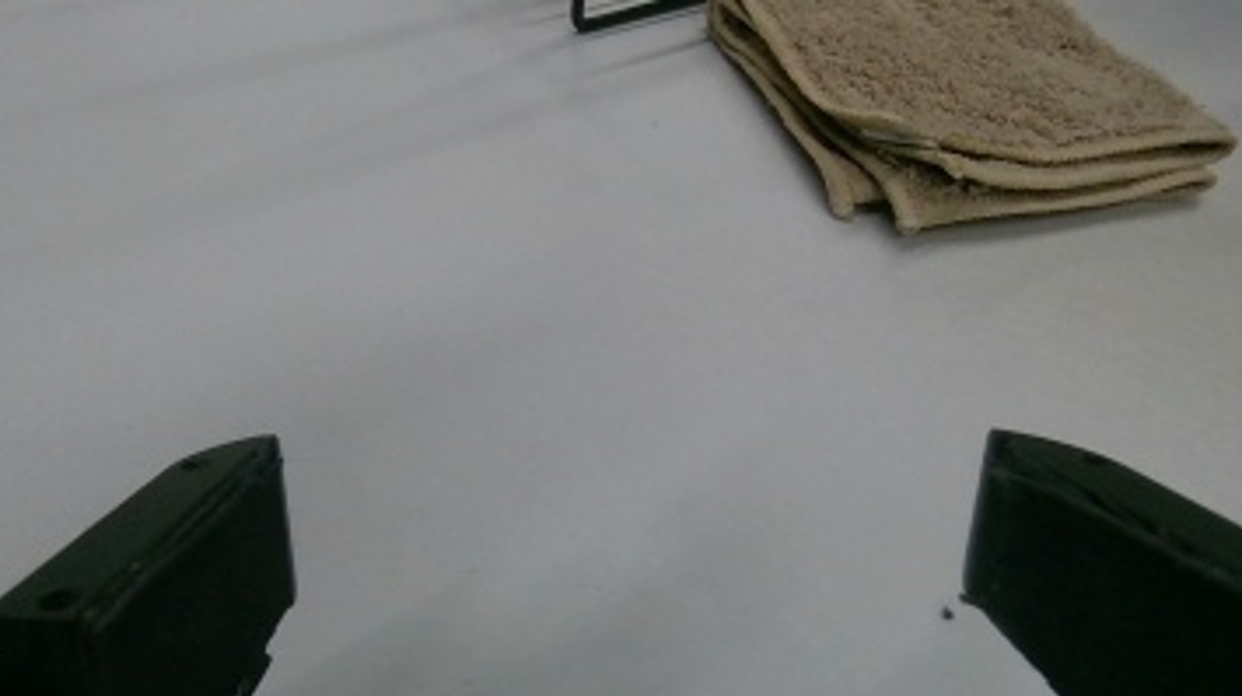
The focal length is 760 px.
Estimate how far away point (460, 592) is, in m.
0.132
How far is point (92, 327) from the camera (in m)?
0.163
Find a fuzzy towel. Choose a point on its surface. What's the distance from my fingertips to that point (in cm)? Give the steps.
Where the fingertips would meet: at (615, 470), depth ≈ 11.4 cm
Fuzzy towel: at (963, 110), depth ≈ 22.3 cm
Forward = object depth − fingertip depth = 22.3 − 11.4 = 10.9 cm
Right of the fingertips ≈ 11.2 cm
Down from the fingertips ≈ -9.9 cm
Distance = √(forward² + right² + down²) = √(10.9² + 11.2² + (-9.9)²) = 18.5 cm
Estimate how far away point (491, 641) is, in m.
0.127
